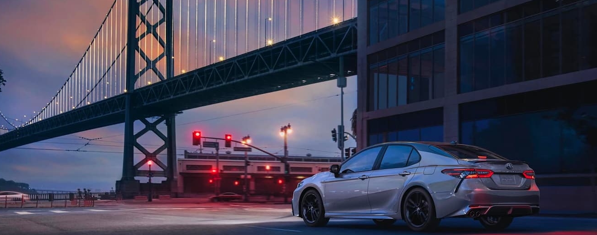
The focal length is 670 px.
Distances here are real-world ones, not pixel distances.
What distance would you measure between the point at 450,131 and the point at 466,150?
22.9 m

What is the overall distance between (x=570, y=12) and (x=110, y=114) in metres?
63.1

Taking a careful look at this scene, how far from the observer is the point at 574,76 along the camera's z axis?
2580 cm

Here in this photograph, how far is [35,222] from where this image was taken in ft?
52.9

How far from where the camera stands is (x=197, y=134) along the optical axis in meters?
50.7

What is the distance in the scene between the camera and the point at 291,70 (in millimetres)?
54953

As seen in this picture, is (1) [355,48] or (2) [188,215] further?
(1) [355,48]

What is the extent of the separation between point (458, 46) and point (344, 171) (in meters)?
22.3

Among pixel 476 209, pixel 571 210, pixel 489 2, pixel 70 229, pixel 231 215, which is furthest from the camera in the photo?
pixel 489 2

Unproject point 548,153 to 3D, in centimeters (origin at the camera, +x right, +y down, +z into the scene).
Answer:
(1009, 144, 2707)

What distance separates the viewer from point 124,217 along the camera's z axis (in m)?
17.5

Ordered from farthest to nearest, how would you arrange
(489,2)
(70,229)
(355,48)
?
(355,48) > (489,2) > (70,229)

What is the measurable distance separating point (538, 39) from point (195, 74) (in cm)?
4512

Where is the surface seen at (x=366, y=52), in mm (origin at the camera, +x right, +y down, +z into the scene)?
(4043, -3855, 39721)

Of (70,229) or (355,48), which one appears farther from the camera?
(355,48)

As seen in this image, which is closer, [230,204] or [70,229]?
[70,229]

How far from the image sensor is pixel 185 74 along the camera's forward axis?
69.3m

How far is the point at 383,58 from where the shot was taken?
3811 centimetres

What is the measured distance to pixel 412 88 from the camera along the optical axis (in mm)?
35688

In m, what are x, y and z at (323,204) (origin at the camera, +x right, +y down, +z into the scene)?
(0.43, 1.51, 11.64)

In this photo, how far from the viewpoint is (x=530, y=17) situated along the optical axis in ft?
91.5

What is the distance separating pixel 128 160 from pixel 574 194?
2432 inches

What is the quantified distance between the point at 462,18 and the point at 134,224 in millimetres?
22442
